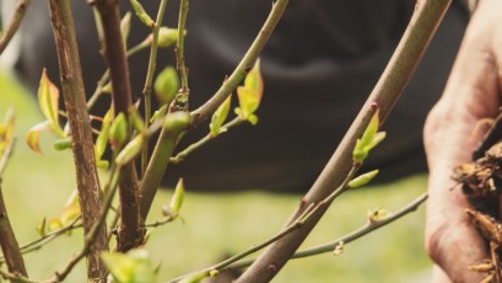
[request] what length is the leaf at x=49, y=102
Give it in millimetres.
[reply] About 24 mm.
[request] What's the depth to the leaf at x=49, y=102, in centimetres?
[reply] Around 49.8 cm.
